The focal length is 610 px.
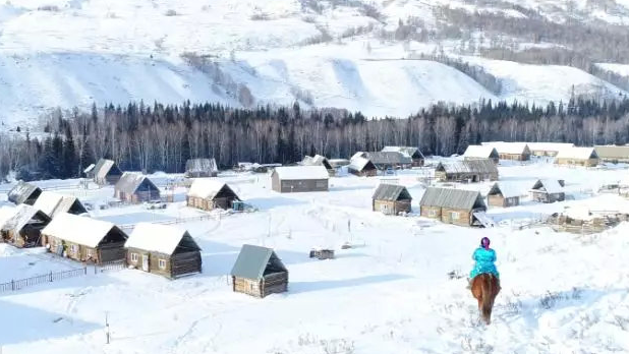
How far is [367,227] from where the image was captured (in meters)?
58.2

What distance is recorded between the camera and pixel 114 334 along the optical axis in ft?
93.0

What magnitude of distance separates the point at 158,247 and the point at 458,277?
783 inches

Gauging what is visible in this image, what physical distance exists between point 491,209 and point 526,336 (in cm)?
5771

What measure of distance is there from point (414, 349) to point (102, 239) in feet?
108

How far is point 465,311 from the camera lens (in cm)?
1851

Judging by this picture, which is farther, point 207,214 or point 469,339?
point 207,214

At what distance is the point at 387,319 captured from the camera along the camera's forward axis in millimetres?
20506

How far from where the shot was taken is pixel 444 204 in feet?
206

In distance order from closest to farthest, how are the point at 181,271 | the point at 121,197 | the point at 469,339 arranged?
the point at 469,339
the point at 181,271
the point at 121,197

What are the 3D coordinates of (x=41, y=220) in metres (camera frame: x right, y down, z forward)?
(-23.21, 3.70, 49.91)

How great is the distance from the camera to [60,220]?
4661 centimetres

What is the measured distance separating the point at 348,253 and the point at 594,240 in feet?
59.6

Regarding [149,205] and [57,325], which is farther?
[149,205]

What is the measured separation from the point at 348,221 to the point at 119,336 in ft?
114

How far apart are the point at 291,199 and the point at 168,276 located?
36262 mm

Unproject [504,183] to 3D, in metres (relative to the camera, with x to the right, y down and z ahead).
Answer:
(22.13, 0.79, 74.76)

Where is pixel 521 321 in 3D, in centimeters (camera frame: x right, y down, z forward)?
(546, 387, 1697)

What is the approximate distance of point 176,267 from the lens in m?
40.3

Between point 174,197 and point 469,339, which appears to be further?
point 174,197

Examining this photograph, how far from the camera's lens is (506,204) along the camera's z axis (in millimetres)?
72665

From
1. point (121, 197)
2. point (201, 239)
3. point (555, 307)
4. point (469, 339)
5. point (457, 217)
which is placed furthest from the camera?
point (121, 197)

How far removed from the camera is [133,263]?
1682 inches
